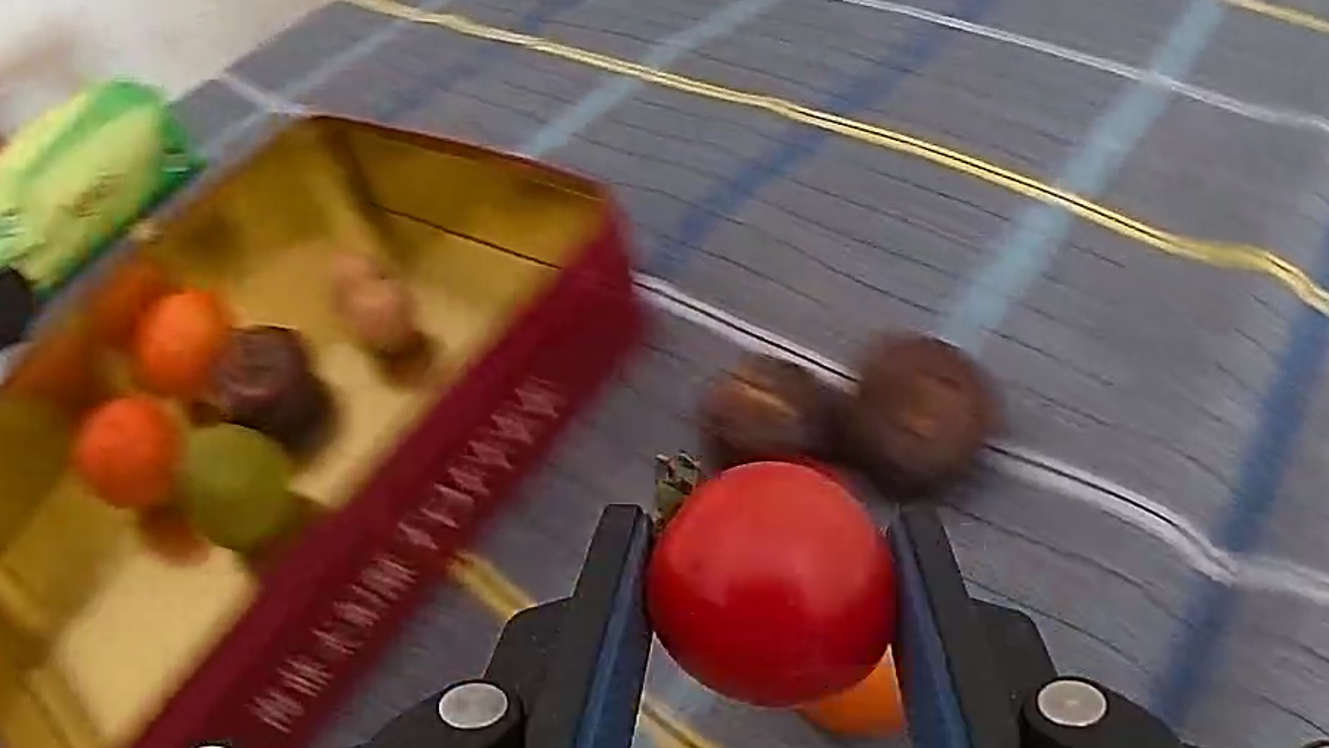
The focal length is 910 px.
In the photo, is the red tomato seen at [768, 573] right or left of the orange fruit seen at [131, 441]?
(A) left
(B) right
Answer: B
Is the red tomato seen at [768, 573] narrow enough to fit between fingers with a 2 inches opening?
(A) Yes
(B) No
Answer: A
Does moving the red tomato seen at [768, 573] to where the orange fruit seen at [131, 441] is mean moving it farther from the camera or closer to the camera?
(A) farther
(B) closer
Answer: A
